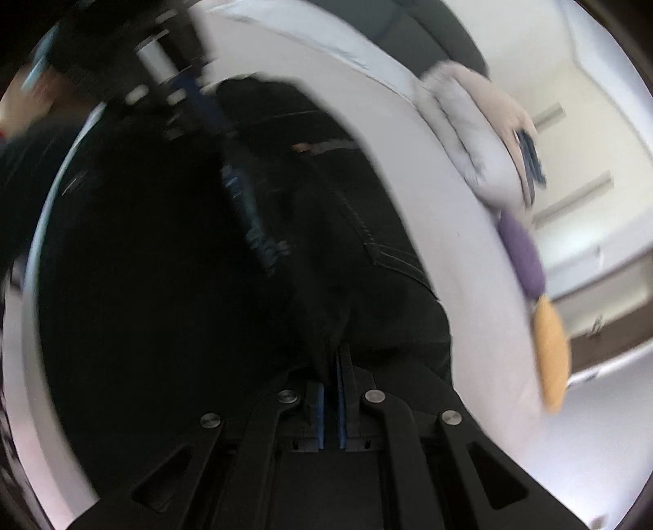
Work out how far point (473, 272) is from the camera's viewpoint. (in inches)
about 18 inches

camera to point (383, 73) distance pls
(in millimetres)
about 836 millimetres

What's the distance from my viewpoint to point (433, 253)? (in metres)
about 0.36 metres

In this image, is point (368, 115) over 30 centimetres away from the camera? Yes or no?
yes

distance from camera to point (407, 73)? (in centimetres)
about 96 centimetres

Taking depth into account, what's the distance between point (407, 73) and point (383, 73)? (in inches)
about 11 inches

